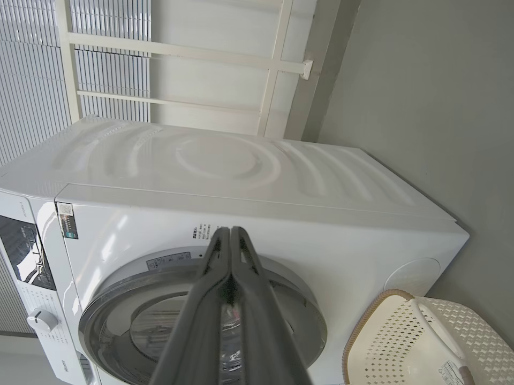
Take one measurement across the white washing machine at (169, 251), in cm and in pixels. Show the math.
Real size: about 82.0 cm
Opposite edges: (1, 251), (457, 251)
Size in the image = 457 - 1 = 456 px
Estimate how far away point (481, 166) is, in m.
0.466
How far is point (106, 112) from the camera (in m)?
1.324
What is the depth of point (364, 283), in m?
0.507
